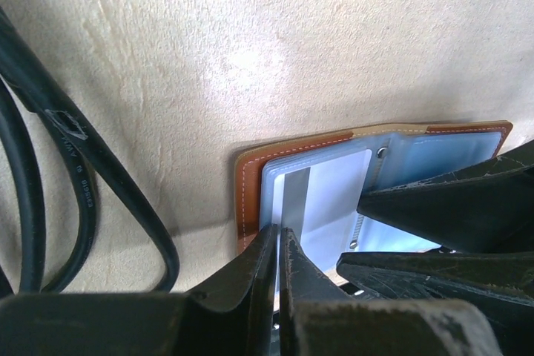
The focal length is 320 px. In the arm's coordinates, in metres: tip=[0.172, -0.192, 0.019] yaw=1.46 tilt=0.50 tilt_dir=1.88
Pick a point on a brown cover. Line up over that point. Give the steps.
Brown cover: pixel (254, 159)
Spot straight below the gripper: (266, 214)
Offset right in the image ≈ -0.006 m
Offset up in the image ≈ 0.038 m
Image right, in the arm's axes = (cos(yaw), sin(yaw)) = (cos(1.46), sin(1.46)) = (0.111, 0.994)
Image up, in the arm's axes = (-sin(yaw), cos(yaw)) = (-0.994, 0.111)
Move = offset right * image right + offset up * image up = -0.006 * (0.111, 0.994) + 0.038 * (-0.994, 0.111) = (-0.038, -0.002) m
New position = tip + move = (0.172, -0.192) + (-0.038, -0.002) = (0.134, -0.194) m
Length of the move = sqrt((-0.038)^2 + (-0.002)^2) = 0.038 m
Lined up to begin with (within 0.02 m)? 0.038 >= 0.02, so no
